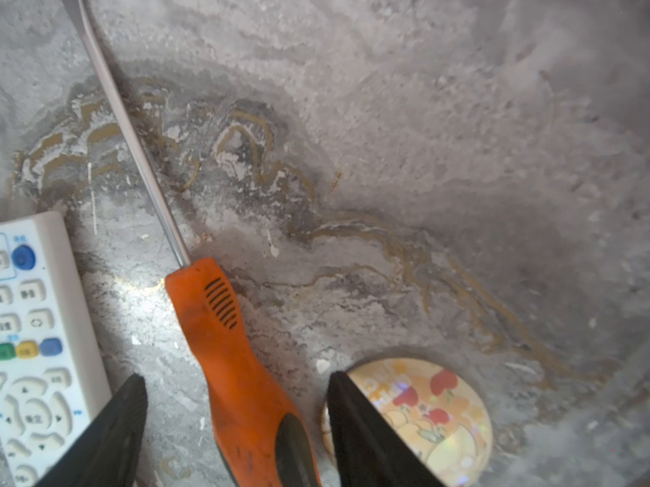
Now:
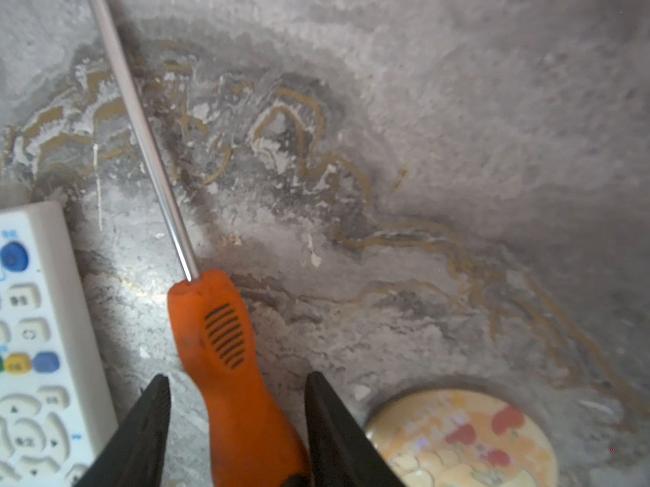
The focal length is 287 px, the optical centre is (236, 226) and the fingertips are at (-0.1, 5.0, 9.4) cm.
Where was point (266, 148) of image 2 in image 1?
[227, 160]
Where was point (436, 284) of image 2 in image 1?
[375, 267]
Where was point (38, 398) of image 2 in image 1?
[45, 379]
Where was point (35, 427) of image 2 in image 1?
[43, 406]
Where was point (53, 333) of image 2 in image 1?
[56, 321]
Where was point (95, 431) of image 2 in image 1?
[93, 407]
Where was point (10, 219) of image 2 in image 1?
[20, 226]
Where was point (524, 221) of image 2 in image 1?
[439, 210]
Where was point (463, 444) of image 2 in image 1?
[408, 406]
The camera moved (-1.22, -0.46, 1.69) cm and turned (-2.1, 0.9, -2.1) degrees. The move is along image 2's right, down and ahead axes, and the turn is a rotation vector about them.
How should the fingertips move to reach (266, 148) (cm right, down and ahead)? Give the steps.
In image 1: (227, 160)
Lens distortion: small
Corrected for the turn = (227, 160) rotated by (2.1, -0.9, 2.1) degrees = (225, 148)
Shift in x = 225 - 266 = -41 px
Pixels from centre = 225 - 236 = -11 px
Depth = (focal length * move right - pixels from centre * move ahead) / shift = (287 * (-1.22) - (-11) * 1.69) / (-41) = (-350.14 - (-18.59)) / (-41) = -331.55 / (-41) = 8.1 cm
Right of the camera = (x - centre x) * depth / focal length = (266 - 236) * 8.1 / 287 = 0.8 cm
Down from the camera = (y - centre y) * depth / focal length = (148 - 226) * 8.1 / 287 = -2.2 cm
From the fingertips = (right, down, depth) - fingertips = (0.8, -2.2, 8.1) - (-0.1, 5.0, 9.4) = (0.9, -7.2, -1.3) cm
Between the fingers? no
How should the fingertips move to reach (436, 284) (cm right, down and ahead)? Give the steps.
In image 1: (375, 267)
Lens distortion: small
Corrected for the turn = (375, 267) rotated by (2.1, -0.9, 2.1) degrees = (367, 261)
Shift in x = 367 - 436 = -69 px
Pixels from centre = 367 - 236 = 131 px
Depth = (focal length * move right - pixels from centre * move ahead) / shift = (287 * (-1.22) - 131 * 1.69) / (-69) = (-350.14 - 221.39) / (-69) = -571.53 / (-69) = 8.3 cm
Right of the camera = (x - centre x) * depth / focal length = (436 - 236) * 8.3 / 287 = 5.8 cm
Down from the camera = (y - centre y) * depth / focal length = (284 - 226) * 8.3 / 287 = 1.7 cm
From the fingertips = (right, down, depth) - fingertips = (5.8, 1.7, 8.3) - (-0.1, 5.0, 9.4) = (5.9, -3.3, -1.1) cm
Between the fingers? no
